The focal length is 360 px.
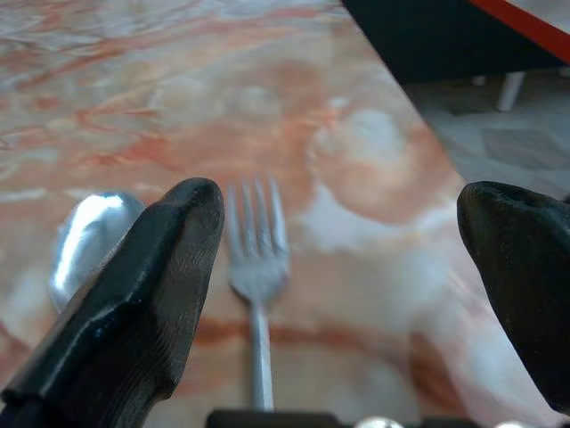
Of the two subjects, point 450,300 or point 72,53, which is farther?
point 72,53

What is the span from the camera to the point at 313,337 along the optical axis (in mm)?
116

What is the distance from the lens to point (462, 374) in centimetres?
10.3

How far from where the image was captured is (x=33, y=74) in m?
0.332

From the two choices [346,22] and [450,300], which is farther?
[346,22]

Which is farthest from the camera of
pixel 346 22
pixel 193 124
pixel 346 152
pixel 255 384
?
pixel 346 22

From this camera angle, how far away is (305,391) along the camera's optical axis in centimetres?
10.5

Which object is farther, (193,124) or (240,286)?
(193,124)

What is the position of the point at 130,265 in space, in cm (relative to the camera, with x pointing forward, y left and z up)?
(6.1, 2.6, -0.9)

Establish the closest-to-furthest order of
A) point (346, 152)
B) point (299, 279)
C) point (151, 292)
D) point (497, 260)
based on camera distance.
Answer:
point (151, 292) < point (497, 260) < point (299, 279) < point (346, 152)

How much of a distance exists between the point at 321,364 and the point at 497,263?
2.28 inches

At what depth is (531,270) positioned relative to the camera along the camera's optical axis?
0.071 meters

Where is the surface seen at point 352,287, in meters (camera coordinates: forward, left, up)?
(0.128, -0.023, -0.027)

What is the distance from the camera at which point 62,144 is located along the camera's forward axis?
229mm

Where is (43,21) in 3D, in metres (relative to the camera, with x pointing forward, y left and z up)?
(0.472, 0.318, 0.248)

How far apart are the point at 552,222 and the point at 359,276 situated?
0.072 metres

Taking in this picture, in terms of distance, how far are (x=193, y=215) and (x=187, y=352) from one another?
3.0cm

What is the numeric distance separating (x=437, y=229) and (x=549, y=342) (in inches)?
3.10

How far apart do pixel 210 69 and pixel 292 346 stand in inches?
9.55

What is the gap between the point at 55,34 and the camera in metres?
0.422

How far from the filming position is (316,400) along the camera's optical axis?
103 millimetres

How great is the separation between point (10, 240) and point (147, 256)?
0.491 ft

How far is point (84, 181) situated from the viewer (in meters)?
0.197
